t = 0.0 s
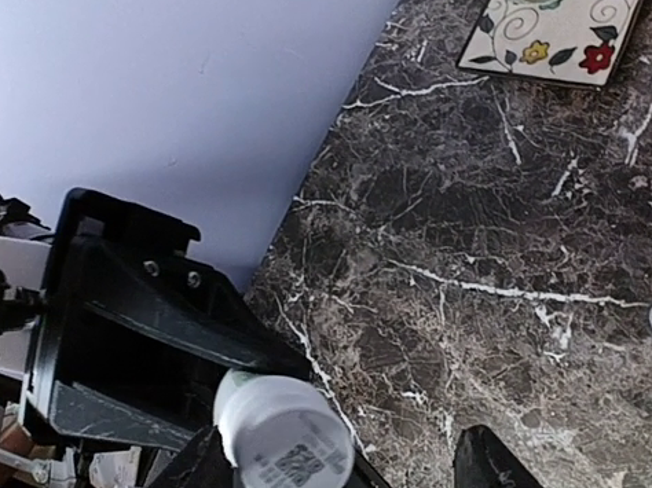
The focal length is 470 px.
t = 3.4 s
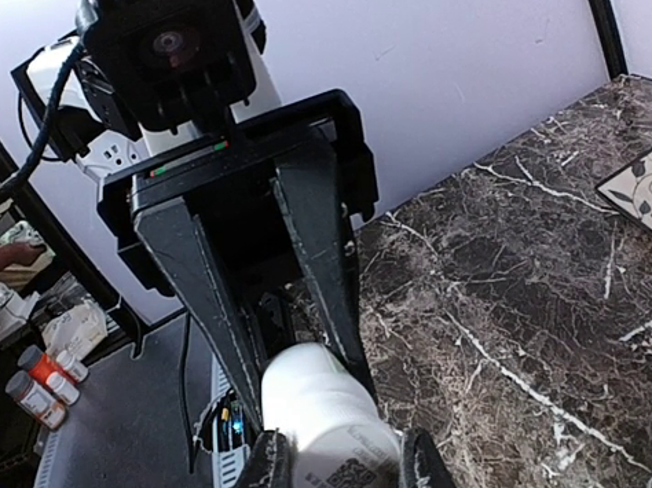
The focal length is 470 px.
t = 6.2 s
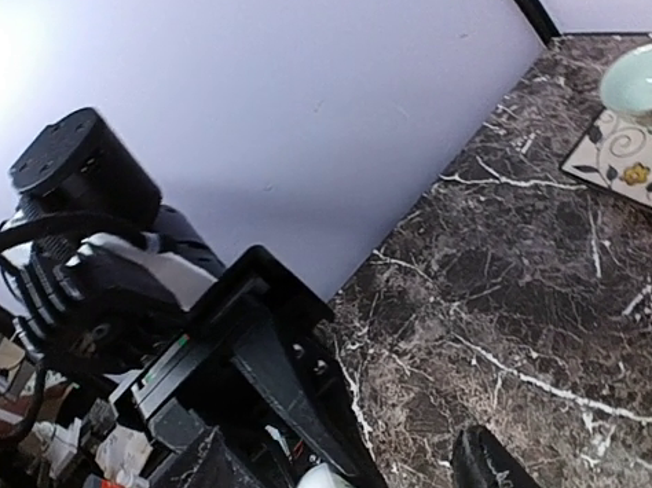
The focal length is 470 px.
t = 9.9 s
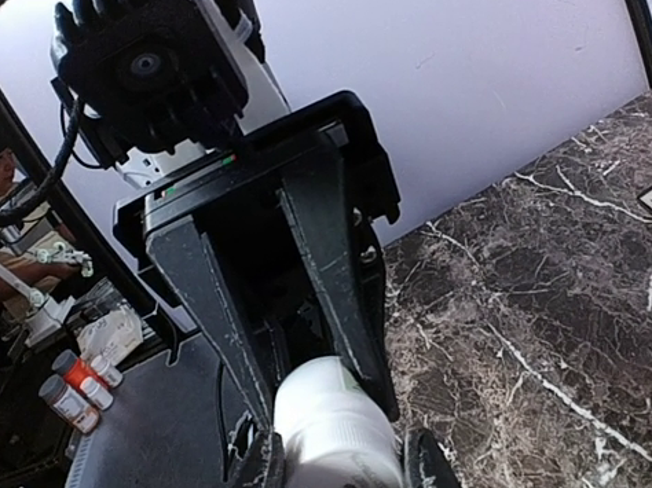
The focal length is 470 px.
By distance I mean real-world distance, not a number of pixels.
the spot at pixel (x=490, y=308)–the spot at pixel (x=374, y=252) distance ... 38.3 cm
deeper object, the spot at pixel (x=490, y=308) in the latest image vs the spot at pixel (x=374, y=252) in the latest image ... the spot at pixel (x=490, y=308) in the latest image
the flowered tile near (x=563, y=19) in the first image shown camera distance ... 40.7 cm
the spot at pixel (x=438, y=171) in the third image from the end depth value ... 77.1 cm
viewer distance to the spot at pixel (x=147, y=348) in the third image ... 14.8 cm
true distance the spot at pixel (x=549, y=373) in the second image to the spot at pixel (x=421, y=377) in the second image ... 13.0 cm
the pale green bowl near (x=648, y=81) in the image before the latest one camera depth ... 43.9 cm
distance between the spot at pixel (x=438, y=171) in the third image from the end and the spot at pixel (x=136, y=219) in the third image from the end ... 68.5 cm
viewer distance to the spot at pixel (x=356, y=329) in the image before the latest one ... 66.1 cm
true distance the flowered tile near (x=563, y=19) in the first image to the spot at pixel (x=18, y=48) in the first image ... 68.1 cm
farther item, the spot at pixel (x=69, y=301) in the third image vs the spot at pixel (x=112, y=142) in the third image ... the spot at pixel (x=112, y=142) in the third image
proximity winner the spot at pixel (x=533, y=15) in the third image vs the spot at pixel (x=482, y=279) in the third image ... the spot at pixel (x=482, y=279) in the third image
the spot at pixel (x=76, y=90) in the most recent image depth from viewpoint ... 9.3 cm
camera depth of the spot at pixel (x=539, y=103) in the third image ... 65.5 cm
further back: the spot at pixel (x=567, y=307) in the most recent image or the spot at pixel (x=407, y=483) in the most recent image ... the spot at pixel (x=567, y=307) in the most recent image
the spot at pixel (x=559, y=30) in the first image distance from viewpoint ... 40.9 cm
